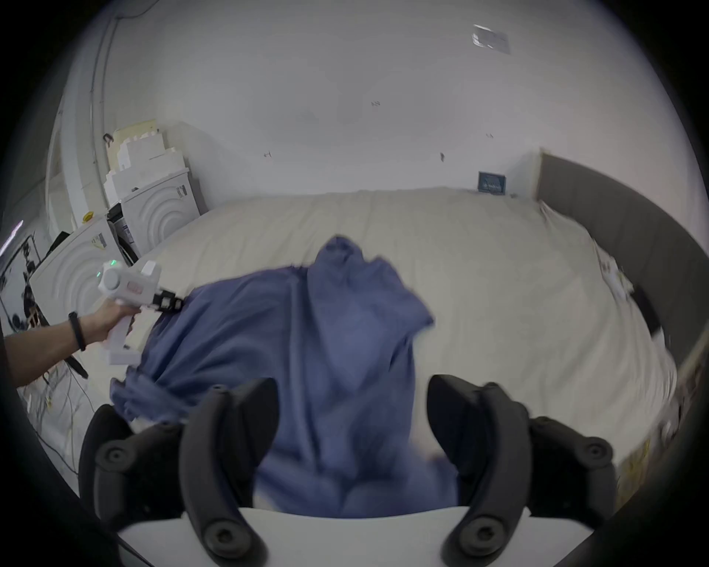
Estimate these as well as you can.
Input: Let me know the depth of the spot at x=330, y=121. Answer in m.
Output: About 0.891 metres.
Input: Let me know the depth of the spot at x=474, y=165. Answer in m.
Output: About 0.915 metres.
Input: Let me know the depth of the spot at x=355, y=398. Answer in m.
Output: About 0.224 metres.
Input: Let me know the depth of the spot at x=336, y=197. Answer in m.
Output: About 0.928 metres.
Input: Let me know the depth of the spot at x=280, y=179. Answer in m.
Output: About 1.122 metres.
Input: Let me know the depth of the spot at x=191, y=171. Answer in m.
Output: About 1.089 metres.
